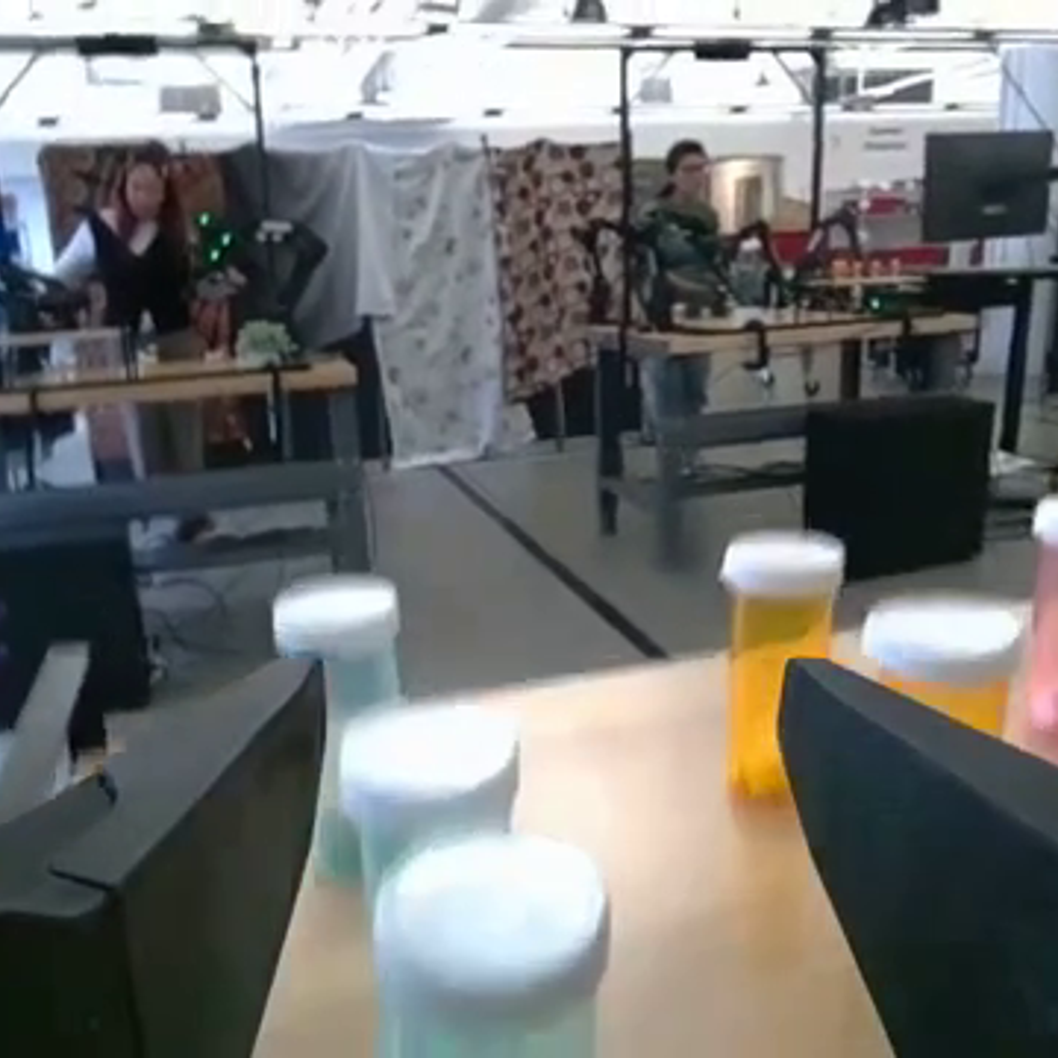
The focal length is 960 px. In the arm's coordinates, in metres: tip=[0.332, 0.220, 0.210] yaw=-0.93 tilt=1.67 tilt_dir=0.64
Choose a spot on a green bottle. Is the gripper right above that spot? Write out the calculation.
Green bottle: pixel (486, 938)
Spot straight below the gripper: below the picture
Offset right in the picture ≈ -0.011 m
Offset up in the picture ≈ -0.012 m (measured parallel to the ground, though from here the point appears above the landing spot)
Picture right, in the arm's axes = (cos(yaw), sin(yaw)) = (cos(-0.93), sin(-0.93)) = (0.598, -0.802)
Picture up, in the arm's axes = (-sin(yaw), cos(yaw)) = (0.802, 0.598)
Move = offset right * picture right + offset up * picture up = -0.011 * (0.598, -0.802) + (-0.012) * (0.802, 0.598) = (-0.016, 0.002) m
Target = tip + move = (0.332, 0.220) + (-0.016, 0.002) = (0.316, 0.222) m
Distance to move = sqrt((-0.016)^2 + 0.002^2) = 0.016 m
Lined up (within 0.02 m)? 0.016 < 0.02, so yes
